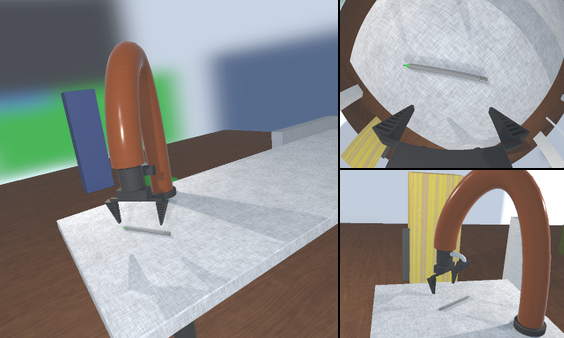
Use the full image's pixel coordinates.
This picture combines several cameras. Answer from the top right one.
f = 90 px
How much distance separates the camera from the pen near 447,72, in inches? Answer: Roughly 5.0 in from the viewpoint.
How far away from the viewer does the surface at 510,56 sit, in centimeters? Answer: Depth: 12.5 cm.
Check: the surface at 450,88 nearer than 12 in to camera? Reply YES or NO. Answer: YES
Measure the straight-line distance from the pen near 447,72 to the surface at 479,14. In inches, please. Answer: Best guess: 4.5 in.
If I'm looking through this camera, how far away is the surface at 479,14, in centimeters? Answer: About 10.6 cm from the camera.
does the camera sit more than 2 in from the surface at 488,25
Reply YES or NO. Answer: YES
